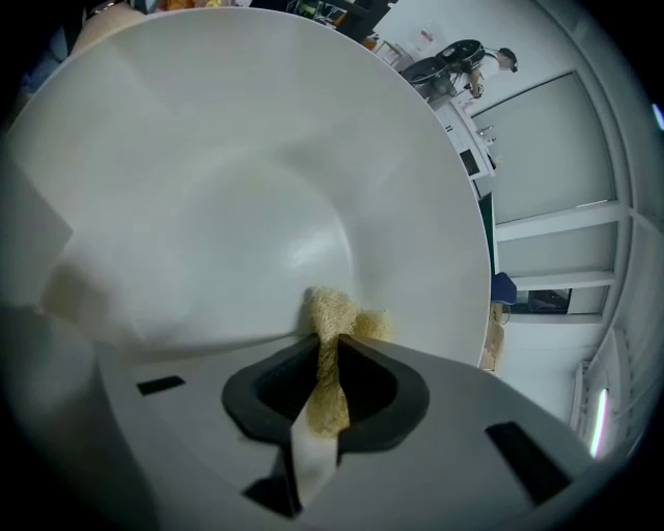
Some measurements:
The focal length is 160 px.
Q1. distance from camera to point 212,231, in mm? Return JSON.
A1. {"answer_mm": 81}

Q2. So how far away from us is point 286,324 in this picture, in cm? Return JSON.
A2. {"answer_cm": 11.3}

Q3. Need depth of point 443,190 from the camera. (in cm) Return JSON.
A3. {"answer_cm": 10.0}

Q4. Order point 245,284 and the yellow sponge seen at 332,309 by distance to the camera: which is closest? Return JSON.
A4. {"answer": "point 245,284"}

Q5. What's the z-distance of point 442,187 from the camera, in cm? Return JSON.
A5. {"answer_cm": 10.0}

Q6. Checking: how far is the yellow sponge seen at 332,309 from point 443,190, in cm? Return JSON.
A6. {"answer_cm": 12.5}

